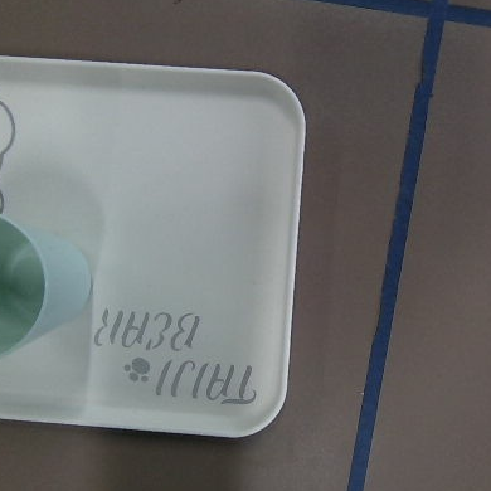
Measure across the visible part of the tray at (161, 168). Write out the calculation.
Physical size ≈ 22.5 cm
Opposite edges: (82, 425), (104, 63)
Size in the image = sqrt((104 - 82)^2 + (425 - 63)^2) = 363 px
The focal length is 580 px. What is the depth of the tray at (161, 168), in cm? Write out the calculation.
Depth = focal length * physical size / size in the image = 580 * 22.5 / 363 = 36.0 cm
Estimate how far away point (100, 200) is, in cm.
36.4
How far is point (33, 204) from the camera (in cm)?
36.5
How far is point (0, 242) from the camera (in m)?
0.345
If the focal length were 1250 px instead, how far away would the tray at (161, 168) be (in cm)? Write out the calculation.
Depth = focal length * physical size / size in the image = 1250 * 22.5 / 363 = 77.5 cm
